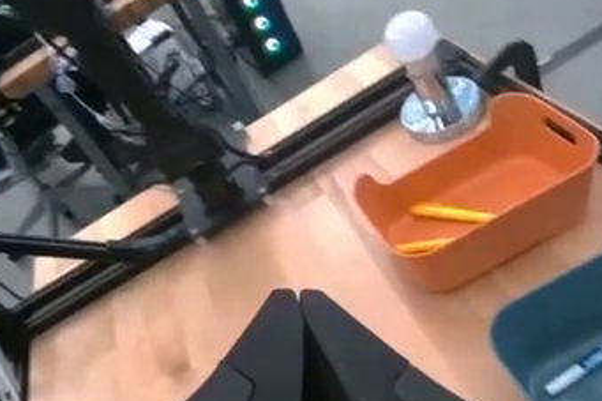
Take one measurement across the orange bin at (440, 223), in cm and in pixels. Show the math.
Actual size ≈ 21.5 cm
Edge pixels: (389, 250), (584, 127)
Apparent size = sqrt((584 - 389)^2 + (250 - 127)^2) = 231 px
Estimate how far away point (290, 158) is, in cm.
81.9
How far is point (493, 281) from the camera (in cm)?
54.1
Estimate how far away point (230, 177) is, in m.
0.775
